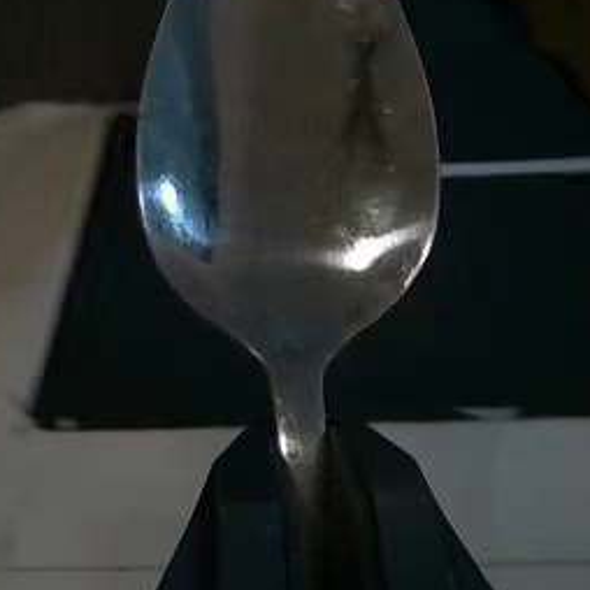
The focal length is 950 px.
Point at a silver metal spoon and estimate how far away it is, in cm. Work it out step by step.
Location: (286, 166)
Edges: (138, 184), (440, 184)
Size in pixels = 440 - 138 = 302 px
Physical size ≈ 3.9 cm
Distance = focal length * physical size / size in pixels = 950 * 3.9 / 302 = 12.3 cm
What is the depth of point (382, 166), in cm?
11.6
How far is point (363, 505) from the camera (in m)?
0.079
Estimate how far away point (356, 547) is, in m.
0.077
